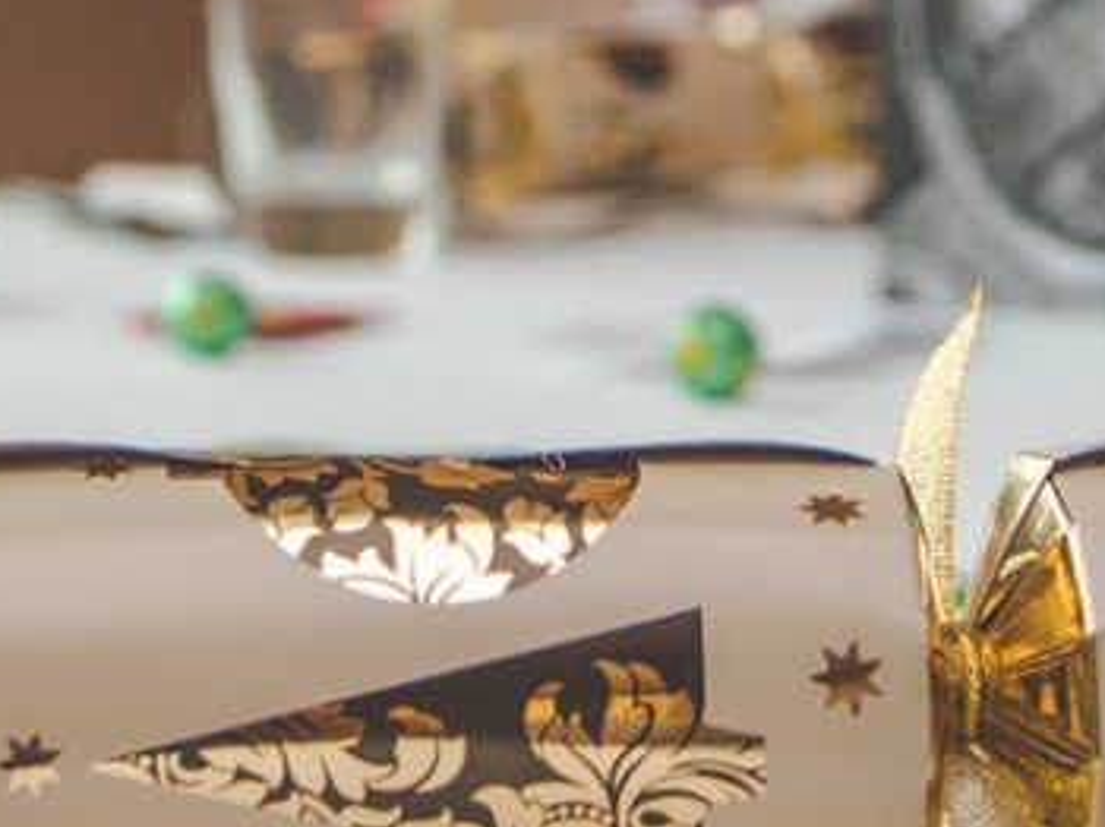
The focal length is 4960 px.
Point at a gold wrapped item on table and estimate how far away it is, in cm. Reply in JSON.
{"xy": [664, 118], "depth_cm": 118.0}
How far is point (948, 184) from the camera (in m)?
0.95
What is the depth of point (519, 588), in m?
0.60
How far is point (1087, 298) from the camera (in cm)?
94.9
